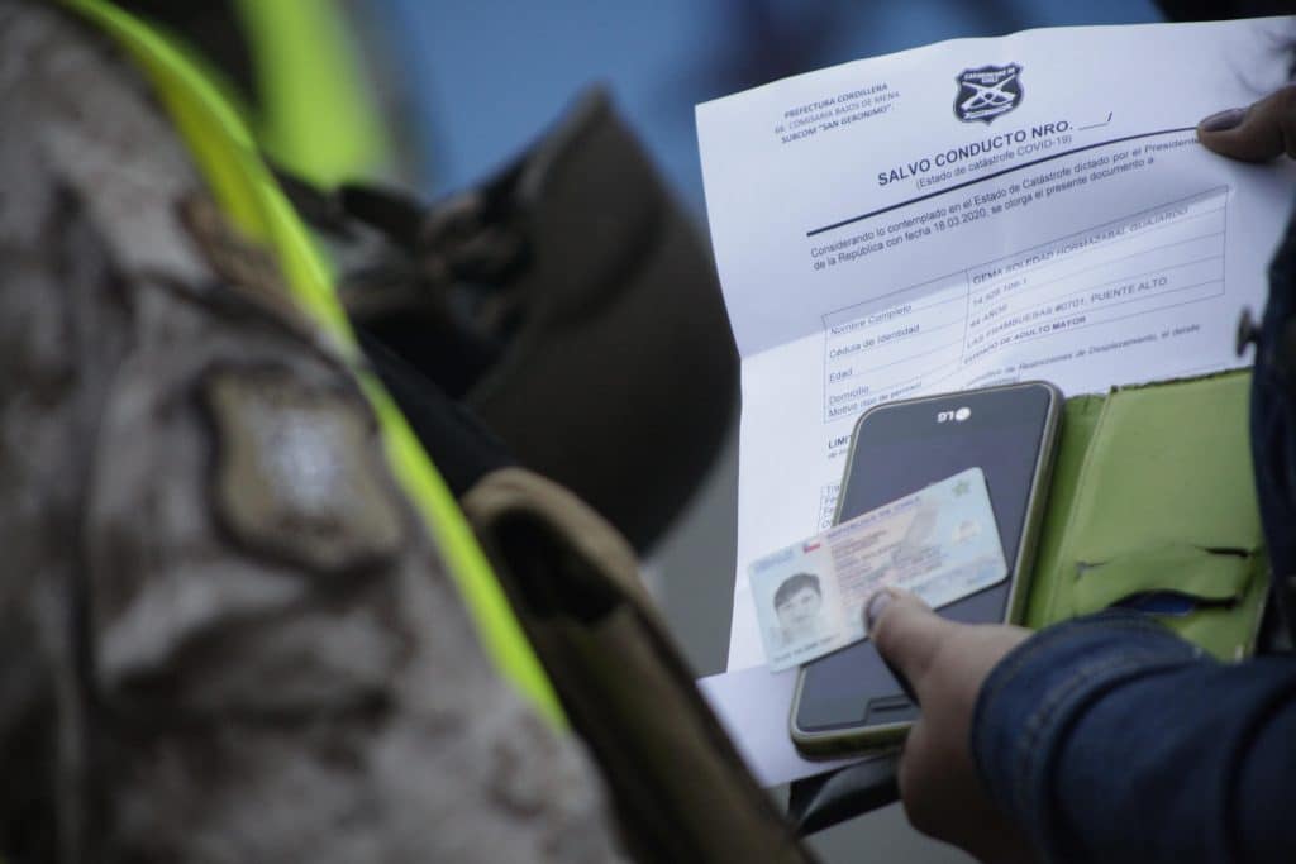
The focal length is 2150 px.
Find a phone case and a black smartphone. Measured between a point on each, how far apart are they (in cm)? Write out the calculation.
Phone case: pixel (1128, 538), depth ≈ 76.2 cm
Black smartphone: pixel (904, 469), depth ≈ 83.2 cm
Gap in the image plane ≈ 7.5 cm
Depth gap = 83.2 - 76.2 = 7.0 cm
Straight-line distance = sqrt(gap in the image plane^2 + depth gap^2) = sqrt(7.5^2 + 7.0^2) = 10.3 cm
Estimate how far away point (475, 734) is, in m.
0.552
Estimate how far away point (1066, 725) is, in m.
0.680
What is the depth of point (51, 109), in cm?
59.0
